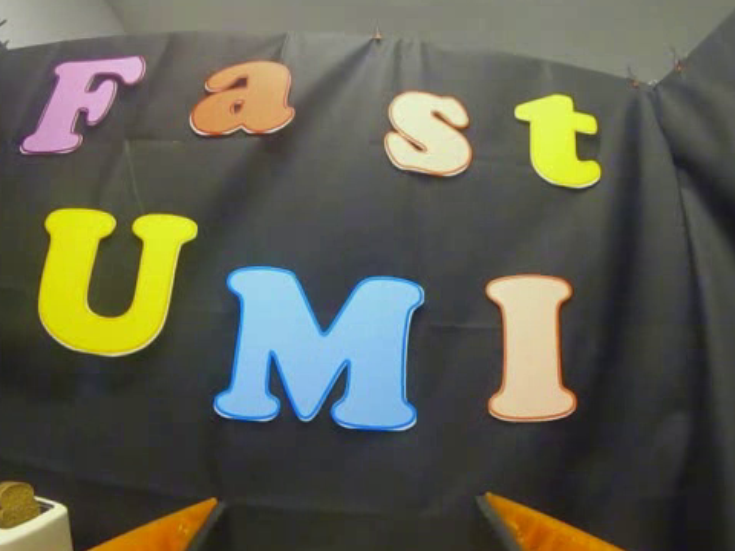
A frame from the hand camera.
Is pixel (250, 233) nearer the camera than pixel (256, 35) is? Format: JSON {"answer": true}
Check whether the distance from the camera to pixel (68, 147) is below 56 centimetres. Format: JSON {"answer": false}
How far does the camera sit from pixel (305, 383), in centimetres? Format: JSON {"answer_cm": 80}
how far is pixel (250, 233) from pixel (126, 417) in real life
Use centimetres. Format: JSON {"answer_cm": 44}
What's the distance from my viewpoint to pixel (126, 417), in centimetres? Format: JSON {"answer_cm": 75}
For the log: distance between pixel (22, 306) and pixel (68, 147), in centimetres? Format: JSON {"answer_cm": 40}
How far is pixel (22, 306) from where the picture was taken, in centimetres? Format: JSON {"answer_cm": 77}
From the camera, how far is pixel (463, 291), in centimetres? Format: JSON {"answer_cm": 88}
